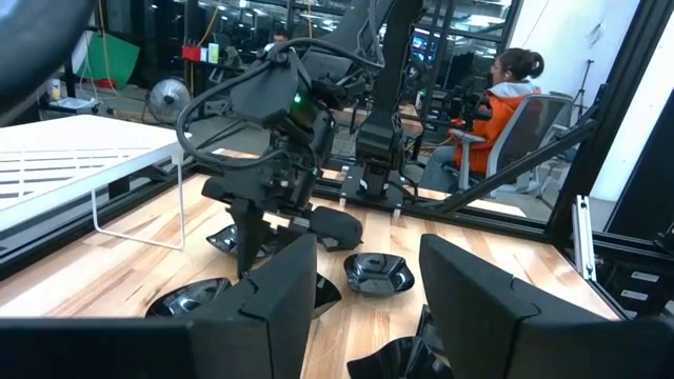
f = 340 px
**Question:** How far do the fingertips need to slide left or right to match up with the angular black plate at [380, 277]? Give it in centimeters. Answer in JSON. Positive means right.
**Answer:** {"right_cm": 4.0}

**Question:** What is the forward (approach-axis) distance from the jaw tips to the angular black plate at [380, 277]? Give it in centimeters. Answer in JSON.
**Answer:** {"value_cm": 26.2}

